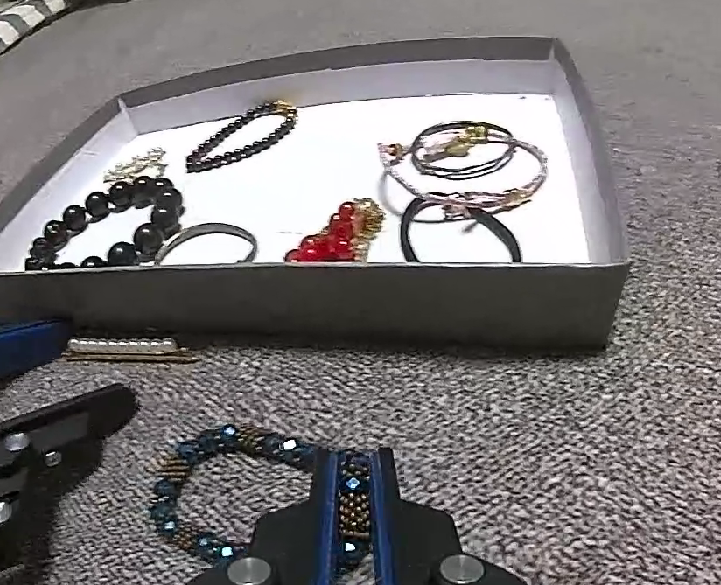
**Question:** The surface at (46, 211) is how far from the camera? Answer in a sentence.
**Answer:** Relative to the camera, the surface at (46, 211) sits at a depth of 280 mm.

**Question:** Next, the distance between the surface at (46, 211) and the surface at (32, 573). Answer in a sentence.
**Answer:** Taking depth into account, the surface at (46, 211) and the surface at (32, 573) are 223 mm apart.

**Question:** Let me know the depth of the surface at (360, 188). Answer in a sentence.
**Answer:** The surface at (360, 188) lies at roughly 242 mm from the camera.

**Question:** If I drew a straight line from the surface at (317, 388) to the surface at (147, 250), how long would it be? Answer in a sentence.
**Answer:** The surface at (317, 388) and the surface at (147, 250) sit about 116 mm from each other.

**Question:** How far off is the surface at (360, 188) from the surface at (531, 573)? Answer in a sentence.
**Answer:** The segment joining the surface at (531, 573) and the surface at (360, 188) has a length of 179 mm.

**Question:** Which would the camera see as farther away: the surface at (531, 573) or the surface at (390, 146)? Answer in a sentence.
**Answer:** Of the surface at (531, 573) and the surface at (390, 146), the more remote from the camera is the surface at (390, 146).

